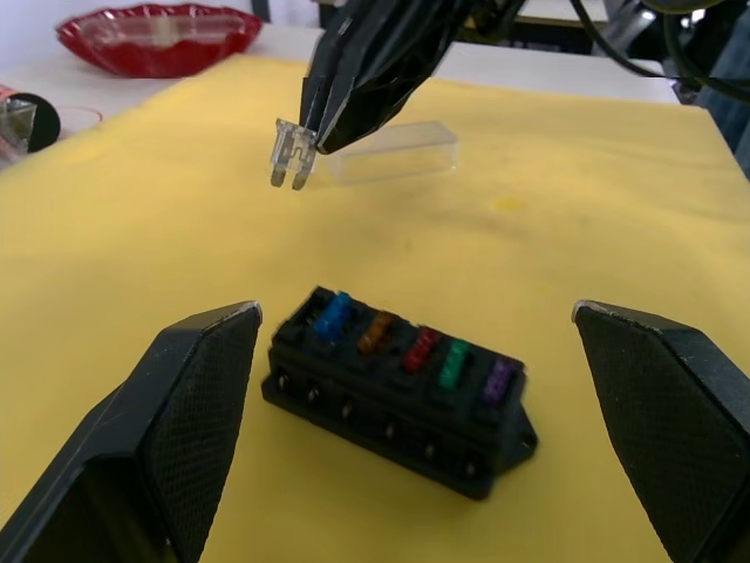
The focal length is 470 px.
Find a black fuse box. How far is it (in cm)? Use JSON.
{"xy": [428, 399], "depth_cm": 15.1}
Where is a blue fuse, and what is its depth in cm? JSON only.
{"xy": [329, 325], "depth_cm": 16.9}
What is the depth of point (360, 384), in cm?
15.8
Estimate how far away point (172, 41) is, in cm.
55.9
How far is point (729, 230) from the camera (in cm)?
28.4
